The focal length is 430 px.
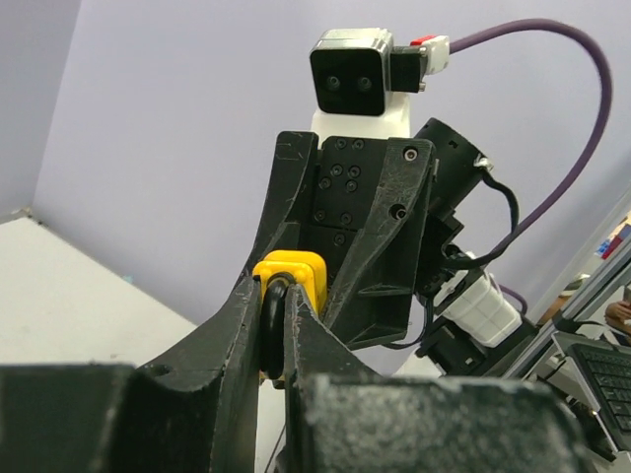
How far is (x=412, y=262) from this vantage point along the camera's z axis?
0.677 ft

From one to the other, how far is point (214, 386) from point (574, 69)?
2.640ft

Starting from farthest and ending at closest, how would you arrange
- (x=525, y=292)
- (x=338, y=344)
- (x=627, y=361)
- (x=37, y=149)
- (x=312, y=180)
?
(x=37, y=149), (x=525, y=292), (x=627, y=361), (x=312, y=180), (x=338, y=344)

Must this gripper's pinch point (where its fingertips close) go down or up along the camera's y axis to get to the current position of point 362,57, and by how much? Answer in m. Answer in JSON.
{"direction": "up", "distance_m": 0.110}

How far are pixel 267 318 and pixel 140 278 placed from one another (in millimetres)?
887

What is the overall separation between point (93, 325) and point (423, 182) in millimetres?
724

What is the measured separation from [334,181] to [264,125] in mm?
579

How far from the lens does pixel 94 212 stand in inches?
35.69

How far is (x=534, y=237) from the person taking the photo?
77.6 cm

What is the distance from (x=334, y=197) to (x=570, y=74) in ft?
2.12

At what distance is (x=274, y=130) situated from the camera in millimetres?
775

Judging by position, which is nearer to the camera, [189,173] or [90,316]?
[90,316]

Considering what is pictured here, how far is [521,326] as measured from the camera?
19.67 inches

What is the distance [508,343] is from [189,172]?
62.7 cm

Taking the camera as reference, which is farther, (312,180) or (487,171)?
(487,171)

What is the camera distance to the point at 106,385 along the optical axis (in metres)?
0.03

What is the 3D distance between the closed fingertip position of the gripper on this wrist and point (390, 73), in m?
0.14

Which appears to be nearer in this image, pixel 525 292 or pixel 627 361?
pixel 627 361

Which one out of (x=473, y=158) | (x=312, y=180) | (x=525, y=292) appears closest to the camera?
(x=312, y=180)

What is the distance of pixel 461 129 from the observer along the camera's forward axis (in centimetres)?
74.4

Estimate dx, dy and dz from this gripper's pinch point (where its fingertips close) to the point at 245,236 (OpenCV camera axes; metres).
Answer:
(-0.125, -0.020, 0.697)

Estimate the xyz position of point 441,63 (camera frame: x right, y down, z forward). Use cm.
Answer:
(6.9, -9.5, 24.0)

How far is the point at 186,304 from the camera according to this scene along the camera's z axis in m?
0.92

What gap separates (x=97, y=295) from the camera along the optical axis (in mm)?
801

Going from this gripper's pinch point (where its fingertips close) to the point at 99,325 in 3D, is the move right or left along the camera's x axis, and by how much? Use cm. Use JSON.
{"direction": "left", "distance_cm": 37.7}

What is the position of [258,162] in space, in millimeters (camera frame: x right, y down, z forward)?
(-107, -139, 798)

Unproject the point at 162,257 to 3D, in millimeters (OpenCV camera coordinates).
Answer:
(-331, 46, 900)
